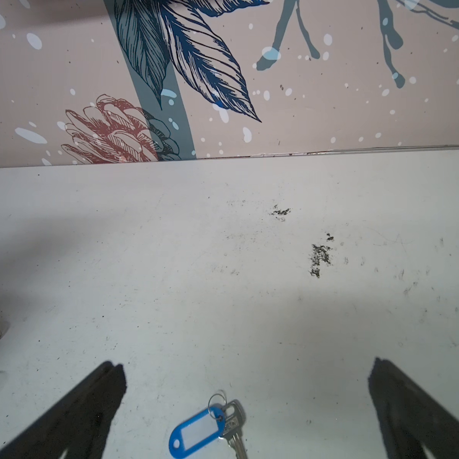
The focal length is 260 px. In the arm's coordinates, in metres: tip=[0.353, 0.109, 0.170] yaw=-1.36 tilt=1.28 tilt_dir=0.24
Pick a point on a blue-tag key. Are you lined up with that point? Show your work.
Blue-tag key: pixel (198, 431)
Spot straight below the gripper: (270, 449)
Offset right in the picture: about -0.060 m
Offset up in the picture: about 0.013 m
Picture right, in the arm's axes = (cos(yaw), sin(yaw)) = (cos(-1.36), sin(-1.36)) = (0.209, -0.978)
Picture up, in the arm's axes = (-sin(yaw), cos(yaw)) = (0.978, 0.209)
Move = offset right * picture right + offset up * picture up = -0.060 * (0.209, -0.978) + 0.013 * (0.978, 0.209) = (0.000, 0.061) m
Target = tip + move = (0.353, 0.109) + (0.000, 0.061) = (0.353, 0.170) m
Distance to move = sqrt(0.000^2 + 0.061^2) = 0.061 m
Lined up (within 0.02 m)? 0.061 >= 0.02, so no
